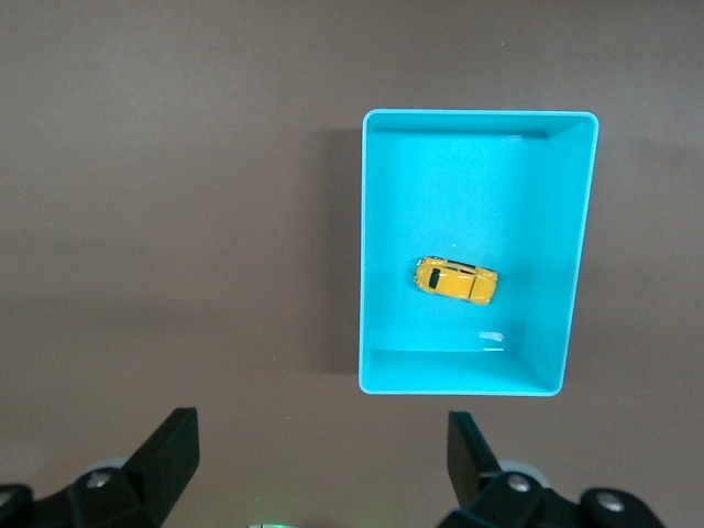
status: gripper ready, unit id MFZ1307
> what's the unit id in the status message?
the unit id is MFZ1307.
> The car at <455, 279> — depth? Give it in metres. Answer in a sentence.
The range from the camera to the car at <455, 279> is 0.532 m.
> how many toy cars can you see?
just one
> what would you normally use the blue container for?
it's normally used for holding or storing small things.
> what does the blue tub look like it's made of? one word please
plastic
